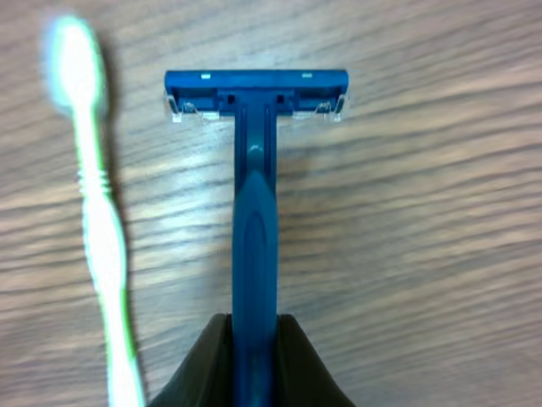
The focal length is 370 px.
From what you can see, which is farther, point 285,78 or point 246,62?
point 246,62

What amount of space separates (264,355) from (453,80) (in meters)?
0.140

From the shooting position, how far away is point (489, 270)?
16.3cm

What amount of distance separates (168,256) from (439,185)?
12.1 centimetres

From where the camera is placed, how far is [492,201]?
0.162 m

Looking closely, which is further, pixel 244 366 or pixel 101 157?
pixel 101 157

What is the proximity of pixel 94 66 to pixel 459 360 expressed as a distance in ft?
0.640

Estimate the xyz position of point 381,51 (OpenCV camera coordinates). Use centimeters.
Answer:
(4.6, -6.4, 15.6)

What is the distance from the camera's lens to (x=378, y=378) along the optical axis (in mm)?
165

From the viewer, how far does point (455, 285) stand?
16.3 cm

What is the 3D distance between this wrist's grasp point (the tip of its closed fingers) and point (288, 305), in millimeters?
69

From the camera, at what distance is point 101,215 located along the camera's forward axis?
144 millimetres

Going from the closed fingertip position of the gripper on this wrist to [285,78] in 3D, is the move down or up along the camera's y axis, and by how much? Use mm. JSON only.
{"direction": "up", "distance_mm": 66}

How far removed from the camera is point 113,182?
15.6cm

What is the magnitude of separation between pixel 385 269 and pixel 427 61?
0.295ft

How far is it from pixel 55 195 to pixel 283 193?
100 millimetres

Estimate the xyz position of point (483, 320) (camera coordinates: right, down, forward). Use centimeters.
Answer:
(9.3, 5.1, 16.5)

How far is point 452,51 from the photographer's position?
15.7 centimetres

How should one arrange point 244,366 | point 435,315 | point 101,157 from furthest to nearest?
point 435,315
point 101,157
point 244,366

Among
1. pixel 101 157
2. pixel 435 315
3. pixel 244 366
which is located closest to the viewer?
pixel 244 366

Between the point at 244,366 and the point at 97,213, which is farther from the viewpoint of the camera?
the point at 97,213

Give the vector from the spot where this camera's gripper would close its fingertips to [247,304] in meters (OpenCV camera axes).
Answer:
(0.001, -0.013, -0.017)

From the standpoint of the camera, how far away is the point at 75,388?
6.32 inches

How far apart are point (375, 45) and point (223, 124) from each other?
7.2 centimetres

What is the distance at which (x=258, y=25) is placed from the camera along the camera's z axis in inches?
6.05

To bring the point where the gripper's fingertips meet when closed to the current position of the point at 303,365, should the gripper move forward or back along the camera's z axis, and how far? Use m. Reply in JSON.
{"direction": "back", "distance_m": 0.029}

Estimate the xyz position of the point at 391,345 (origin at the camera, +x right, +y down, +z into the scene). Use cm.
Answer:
(5.3, 6.2, 16.4)
